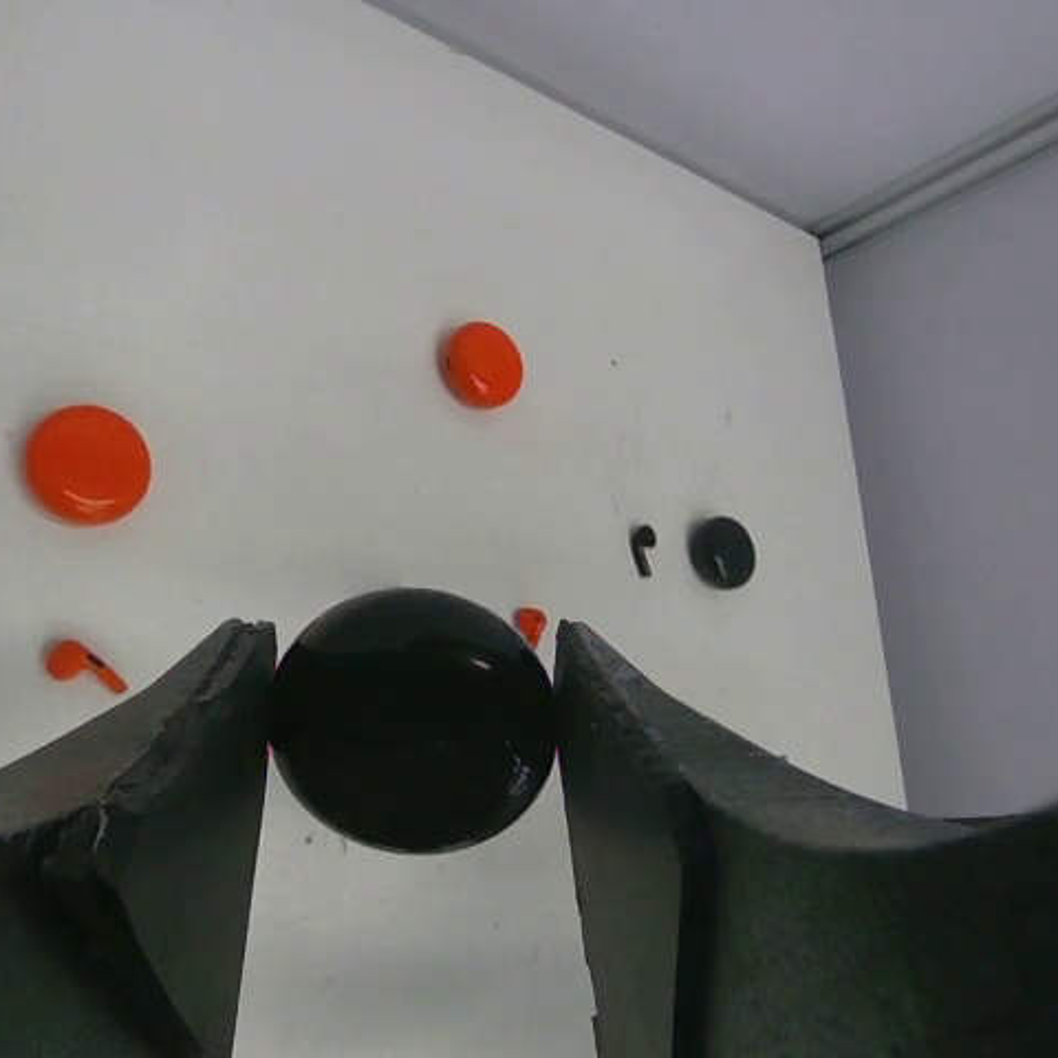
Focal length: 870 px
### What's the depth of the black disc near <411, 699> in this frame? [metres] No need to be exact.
roughly 0.14 m

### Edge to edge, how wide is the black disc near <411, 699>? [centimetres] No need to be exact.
roughly 4 cm

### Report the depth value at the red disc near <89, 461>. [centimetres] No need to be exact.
roughly 34 cm

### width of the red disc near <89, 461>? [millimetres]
roughly 47 mm

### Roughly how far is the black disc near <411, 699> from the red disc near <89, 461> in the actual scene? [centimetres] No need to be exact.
roughly 25 cm

